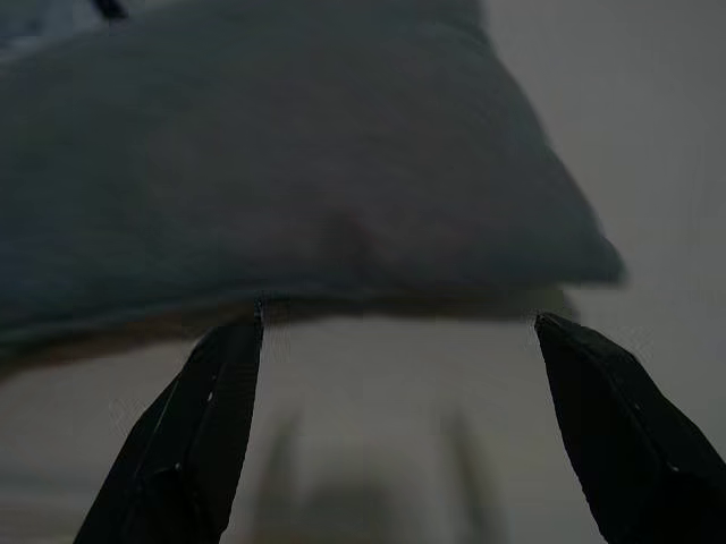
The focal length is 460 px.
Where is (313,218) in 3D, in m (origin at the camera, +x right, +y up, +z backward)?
(-0.021, 0.021, -0.195)

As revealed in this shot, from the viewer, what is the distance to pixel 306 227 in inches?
7.72

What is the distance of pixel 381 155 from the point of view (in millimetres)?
196

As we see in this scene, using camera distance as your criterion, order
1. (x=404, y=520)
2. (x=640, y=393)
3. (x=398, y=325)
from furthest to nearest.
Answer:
(x=398, y=325) > (x=404, y=520) > (x=640, y=393)

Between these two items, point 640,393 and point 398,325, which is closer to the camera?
point 640,393

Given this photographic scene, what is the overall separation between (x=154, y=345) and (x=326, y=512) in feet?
0.369

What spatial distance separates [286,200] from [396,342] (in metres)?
0.081

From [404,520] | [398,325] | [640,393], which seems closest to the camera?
[640,393]

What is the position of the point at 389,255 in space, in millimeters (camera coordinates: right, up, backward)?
(11, 5, -197)

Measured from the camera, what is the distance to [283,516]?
177 mm

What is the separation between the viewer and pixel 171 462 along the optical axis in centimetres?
6.5

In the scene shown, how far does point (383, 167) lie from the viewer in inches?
7.66

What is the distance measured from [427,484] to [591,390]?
0.374ft

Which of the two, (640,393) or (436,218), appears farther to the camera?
(436,218)

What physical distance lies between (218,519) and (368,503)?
116 mm

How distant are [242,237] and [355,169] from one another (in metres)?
0.056

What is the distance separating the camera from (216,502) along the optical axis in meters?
0.075

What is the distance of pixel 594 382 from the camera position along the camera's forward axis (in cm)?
8.3

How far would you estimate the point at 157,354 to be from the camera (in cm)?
21.8

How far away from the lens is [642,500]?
2.78 inches

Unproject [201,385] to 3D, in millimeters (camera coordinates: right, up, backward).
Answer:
(-28, -20, -79)
